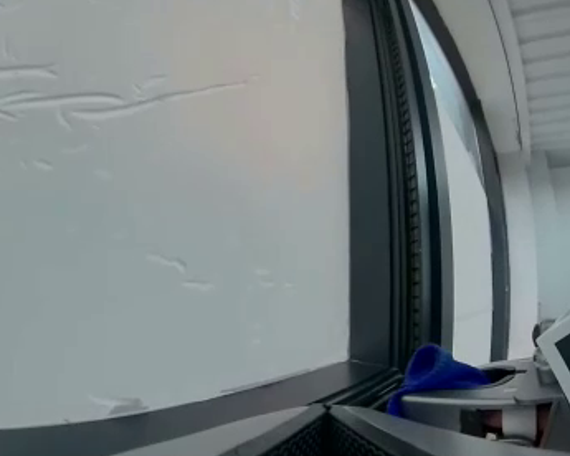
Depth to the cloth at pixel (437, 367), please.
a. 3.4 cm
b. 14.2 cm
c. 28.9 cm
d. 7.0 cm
b
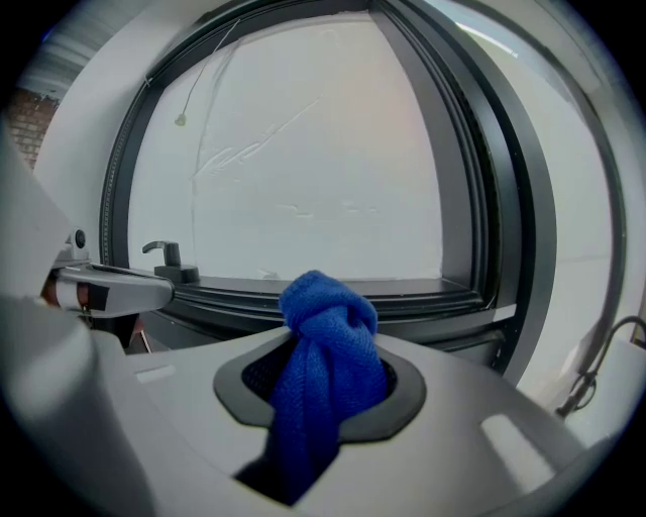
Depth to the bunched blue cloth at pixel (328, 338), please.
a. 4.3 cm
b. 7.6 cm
b
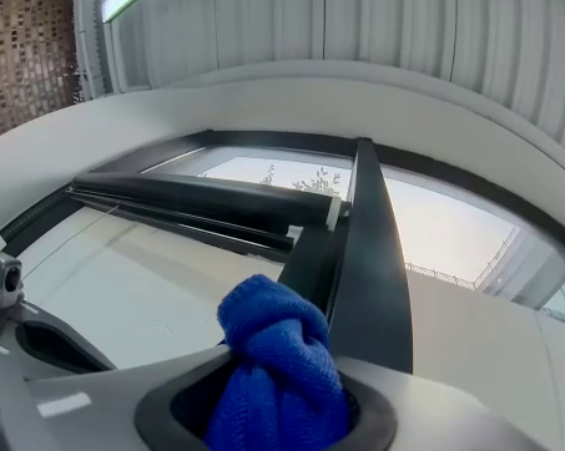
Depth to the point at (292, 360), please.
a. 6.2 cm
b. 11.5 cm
a
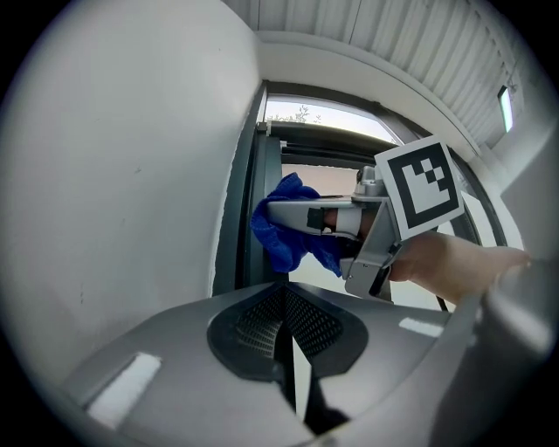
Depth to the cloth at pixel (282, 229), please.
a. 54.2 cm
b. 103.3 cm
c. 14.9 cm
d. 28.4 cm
c
